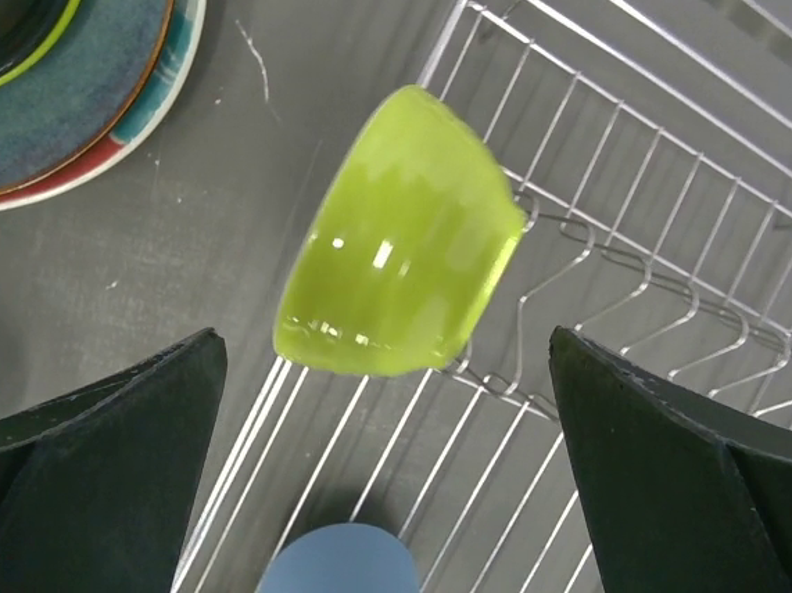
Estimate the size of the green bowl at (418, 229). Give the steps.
True size ≈ 8.3 cm
Edges: (343, 373), (468, 128)
Size in pixels = √((468 - 343)² + (373 - 128)²) = 275 px
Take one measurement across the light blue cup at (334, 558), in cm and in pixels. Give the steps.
True size ≈ 7.1 cm
Edges: (276, 558), (411, 558)
Size in pixels = 411 - 276 = 135 px
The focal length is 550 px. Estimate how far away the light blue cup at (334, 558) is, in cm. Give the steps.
Distance from the camera = focal length · true size / size in pixels = 550 · 7.1 / 135 = 28.9 cm
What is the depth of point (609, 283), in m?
0.33
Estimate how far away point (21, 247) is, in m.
0.26
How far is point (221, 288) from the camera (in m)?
0.28
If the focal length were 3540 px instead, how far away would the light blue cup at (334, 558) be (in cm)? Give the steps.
Distance from the camera = focal length · true size / size in pixels = 3540 · 7.1 / 135 = 186.2 cm
